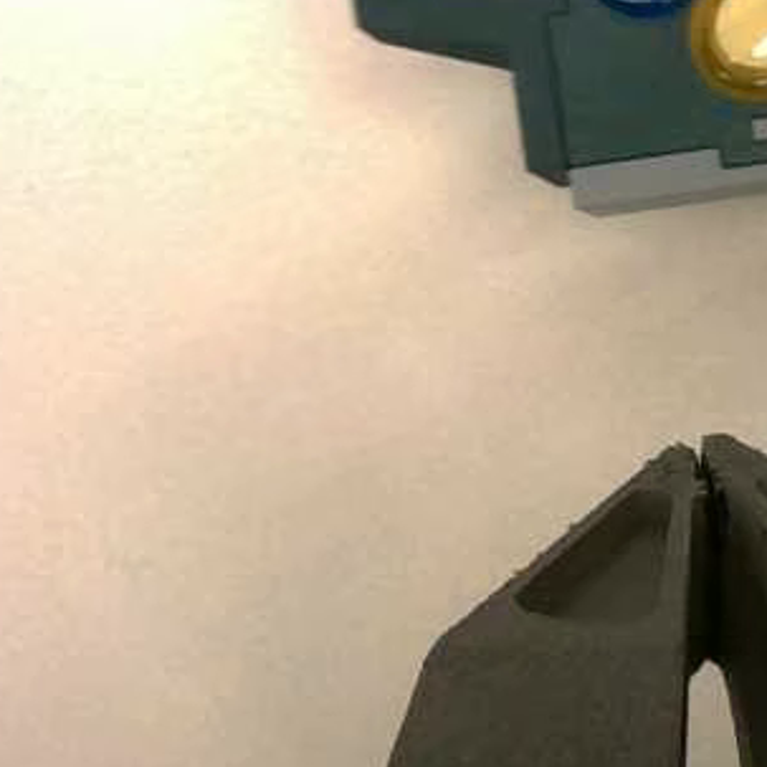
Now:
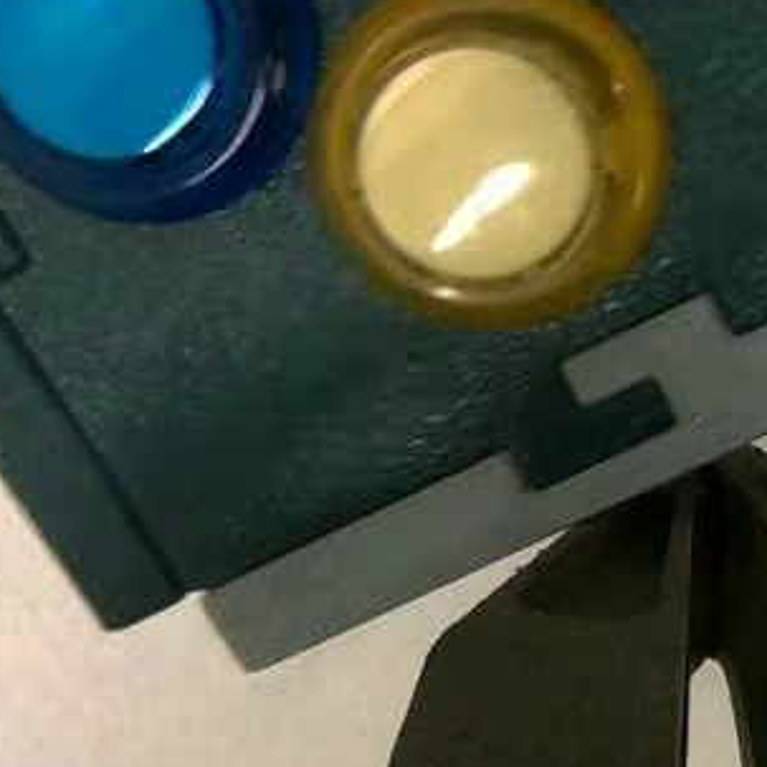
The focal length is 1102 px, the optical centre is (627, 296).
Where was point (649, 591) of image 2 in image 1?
on the gripper
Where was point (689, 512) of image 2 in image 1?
on the gripper
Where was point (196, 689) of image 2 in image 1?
[397, 100]
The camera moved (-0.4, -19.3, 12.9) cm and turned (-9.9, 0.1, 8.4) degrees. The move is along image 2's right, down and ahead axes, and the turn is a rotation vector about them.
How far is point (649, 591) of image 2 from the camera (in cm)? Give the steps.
Same point in image 1: it moves with the camera, so can't triangulate
Estimated depth ≈ 9.3 cm
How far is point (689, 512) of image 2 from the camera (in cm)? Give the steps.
Same point in image 1: it moves with the camera, so can't triangulate
Estimated depth ≈ 11.3 cm
